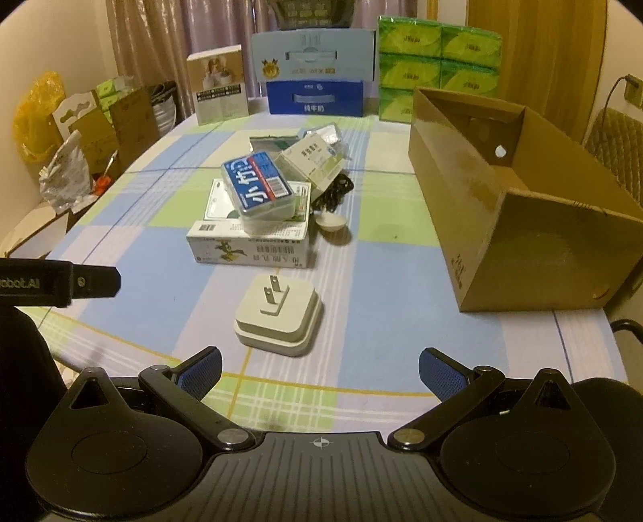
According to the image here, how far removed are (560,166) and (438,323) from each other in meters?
0.321

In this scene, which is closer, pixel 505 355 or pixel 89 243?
pixel 505 355

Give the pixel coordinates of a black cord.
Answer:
[333, 190]

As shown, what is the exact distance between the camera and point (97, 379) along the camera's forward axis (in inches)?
2.61

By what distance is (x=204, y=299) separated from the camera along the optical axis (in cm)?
27.6

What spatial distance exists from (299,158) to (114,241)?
0.282m

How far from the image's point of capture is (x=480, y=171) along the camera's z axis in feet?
0.647

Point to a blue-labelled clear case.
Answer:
[259,186]

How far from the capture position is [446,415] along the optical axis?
0.210 feet

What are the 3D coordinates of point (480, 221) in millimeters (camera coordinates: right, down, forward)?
(124, -44, 207)

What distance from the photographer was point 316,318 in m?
0.249

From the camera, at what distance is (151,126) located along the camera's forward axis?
47.78 inches

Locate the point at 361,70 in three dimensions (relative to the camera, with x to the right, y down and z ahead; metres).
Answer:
(0.087, -0.444, 0.528)

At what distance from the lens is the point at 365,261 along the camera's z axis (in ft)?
1.004

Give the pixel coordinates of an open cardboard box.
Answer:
(522, 209)

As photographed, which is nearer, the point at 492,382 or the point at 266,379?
the point at 492,382

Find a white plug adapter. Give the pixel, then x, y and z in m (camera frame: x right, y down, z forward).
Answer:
[279,321], at (-0.031, 0.033, 0.224)

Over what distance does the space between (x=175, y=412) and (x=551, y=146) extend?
0.517 m

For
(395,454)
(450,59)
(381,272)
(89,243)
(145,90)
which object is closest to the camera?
(395,454)

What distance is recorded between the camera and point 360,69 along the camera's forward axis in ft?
1.733

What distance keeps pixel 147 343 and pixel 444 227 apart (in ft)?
1.054
